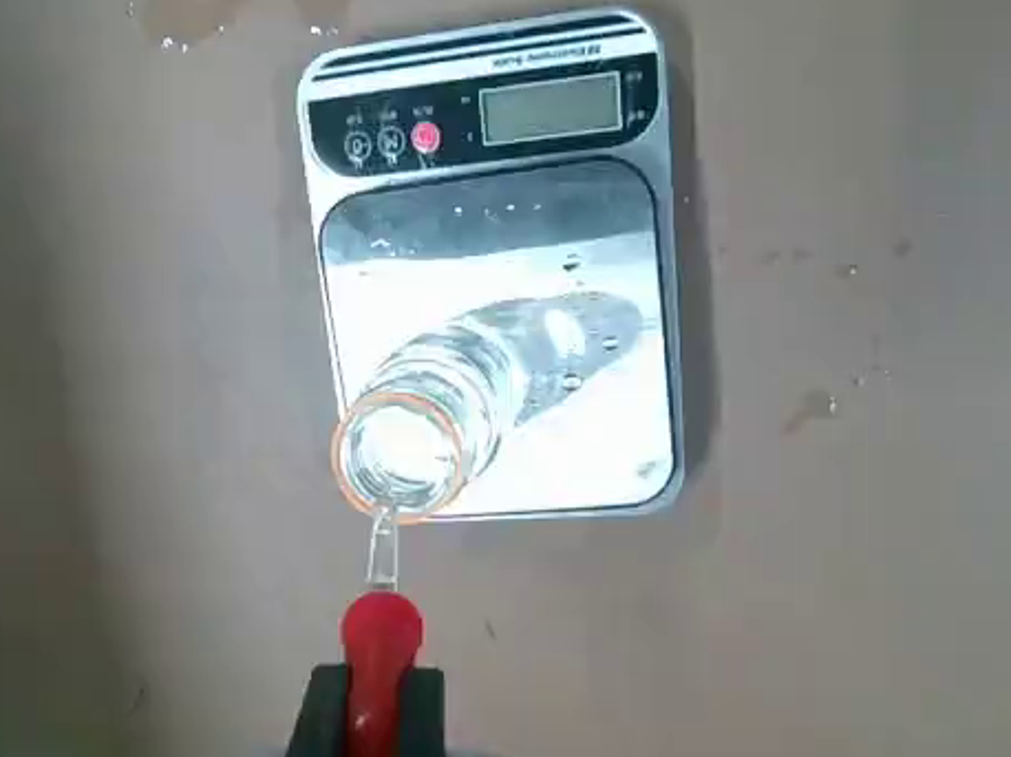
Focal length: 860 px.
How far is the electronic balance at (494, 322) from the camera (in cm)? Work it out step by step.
True span ~ 20.0 cm
Edge pixels: (479, 27), (505, 514)
Apparent span = sqrt((505 - 479)**2 + (514 - 27)**2) = 488 px
Distance = focal length * true span / apparent span = 860 * 20.0 / 488 = 35.2 cm
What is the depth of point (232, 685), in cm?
46.1
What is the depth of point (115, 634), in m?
0.47
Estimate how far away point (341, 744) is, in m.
0.13
